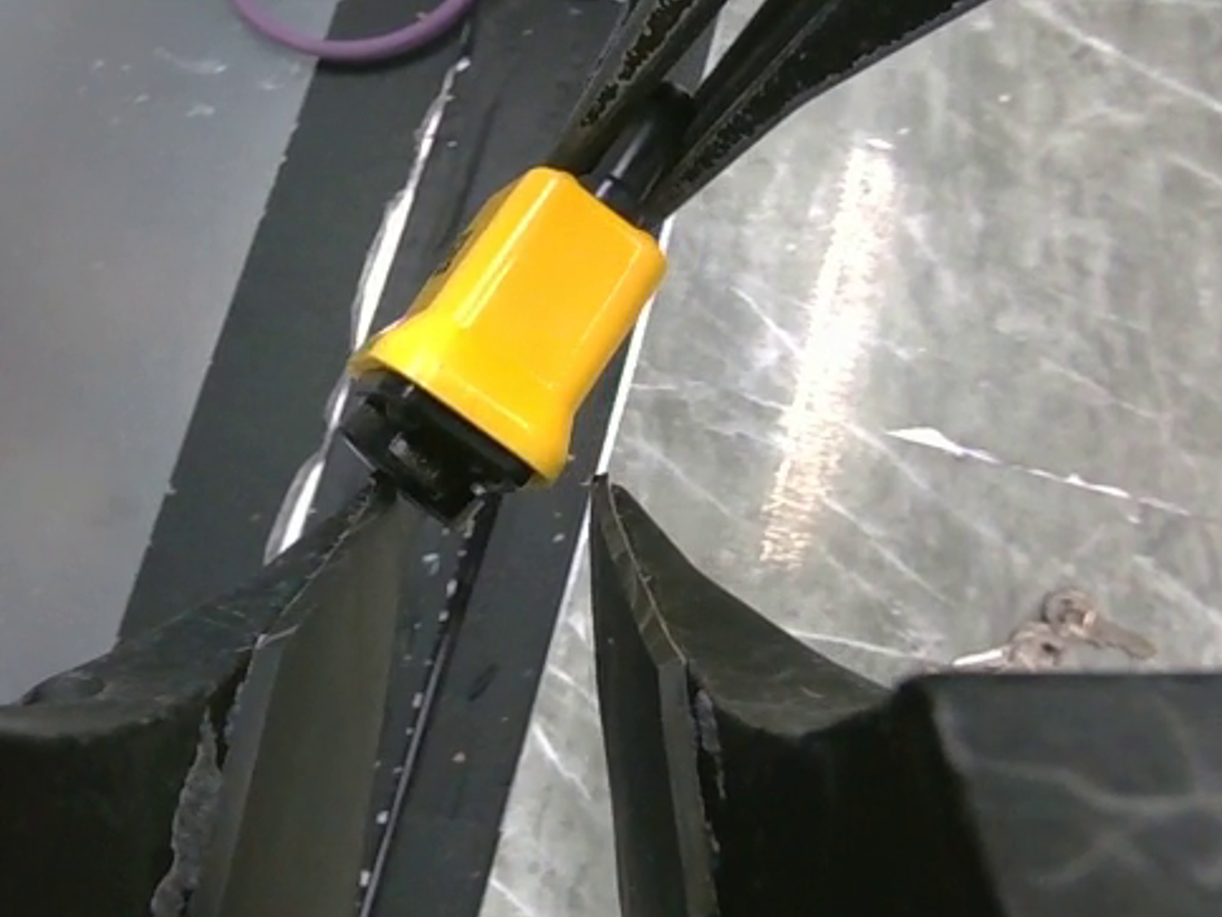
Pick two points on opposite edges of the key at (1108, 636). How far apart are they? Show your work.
True size ≈ 3.7 cm
Edges: (1049, 598), (1140, 658)
Apparent size = sqrt((1140 - 1049)^2 + (658 - 598)^2) = 109 px
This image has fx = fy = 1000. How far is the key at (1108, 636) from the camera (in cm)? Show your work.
Depth = focal length * true size / apparent size = 1000 * 3.7 / 109 = 33.9 cm
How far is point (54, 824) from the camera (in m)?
0.050
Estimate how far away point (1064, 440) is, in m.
0.370
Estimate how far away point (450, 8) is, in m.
0.405
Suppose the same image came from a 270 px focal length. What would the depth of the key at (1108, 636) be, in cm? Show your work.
Depth = focal length * true size / apparent size = 270 * 3.7 / 109 = 9.2 cm
